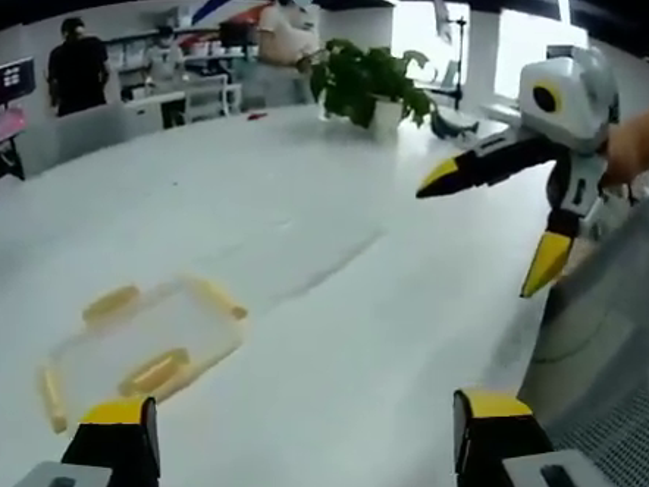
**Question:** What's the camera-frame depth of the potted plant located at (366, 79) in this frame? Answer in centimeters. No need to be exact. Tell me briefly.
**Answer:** Its depth is about 72 centimeters.

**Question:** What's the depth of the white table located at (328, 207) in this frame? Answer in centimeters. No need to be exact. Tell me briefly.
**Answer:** Its depth is about 46 centimeters.

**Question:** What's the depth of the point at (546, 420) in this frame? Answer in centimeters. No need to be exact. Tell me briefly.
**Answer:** Its depth is about 17 centimeters.

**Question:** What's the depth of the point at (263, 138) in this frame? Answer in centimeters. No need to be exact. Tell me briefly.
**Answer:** Its depth is about 81 centimeters.

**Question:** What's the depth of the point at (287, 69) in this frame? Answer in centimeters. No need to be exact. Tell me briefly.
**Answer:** Its depth is about 159 centimeters.

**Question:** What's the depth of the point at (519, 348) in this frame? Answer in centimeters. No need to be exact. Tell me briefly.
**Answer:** Its depth is about 24 centimeters.

